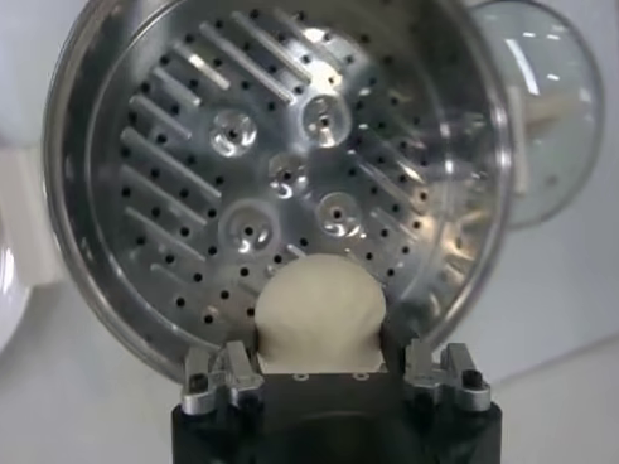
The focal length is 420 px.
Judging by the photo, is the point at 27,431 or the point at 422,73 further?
the point at 27,431

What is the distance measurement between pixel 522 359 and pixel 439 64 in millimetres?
441

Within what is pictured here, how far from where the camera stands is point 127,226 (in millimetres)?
296

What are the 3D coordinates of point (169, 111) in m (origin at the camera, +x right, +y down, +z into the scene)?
(-0.100, -0.086, 0.295)

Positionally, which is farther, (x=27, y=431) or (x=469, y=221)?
(x=27, y=431)

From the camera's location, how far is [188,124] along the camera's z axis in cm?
29.9

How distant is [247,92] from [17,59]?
0.255 metres

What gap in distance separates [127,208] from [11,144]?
19.8 centimetres

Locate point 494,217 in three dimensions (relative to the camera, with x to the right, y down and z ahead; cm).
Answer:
(13.3, -1.0, 29.9)

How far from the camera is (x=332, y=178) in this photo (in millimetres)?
334

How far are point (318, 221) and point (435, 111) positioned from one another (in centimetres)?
13.5

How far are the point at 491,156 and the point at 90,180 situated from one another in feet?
0.930

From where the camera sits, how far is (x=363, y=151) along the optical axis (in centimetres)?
34.0

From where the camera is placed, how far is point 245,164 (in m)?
0.313

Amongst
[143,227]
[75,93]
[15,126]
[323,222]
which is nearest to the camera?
[75,93]

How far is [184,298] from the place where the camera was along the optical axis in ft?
1.025

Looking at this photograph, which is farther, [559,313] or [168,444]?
[559,313]

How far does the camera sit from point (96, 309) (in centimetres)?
22.7

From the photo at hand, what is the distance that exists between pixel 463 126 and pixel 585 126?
1.183ft

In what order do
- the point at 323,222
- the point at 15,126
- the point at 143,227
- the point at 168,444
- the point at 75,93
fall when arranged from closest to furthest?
the point at 75,93
the point at 143,227
the point at 323,222
the point at 15,126
the point at 168,444

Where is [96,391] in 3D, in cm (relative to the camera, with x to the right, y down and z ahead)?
(-22.6, 16.9, 42.9)

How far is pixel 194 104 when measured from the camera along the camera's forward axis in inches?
11.76

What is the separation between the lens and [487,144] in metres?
0.307
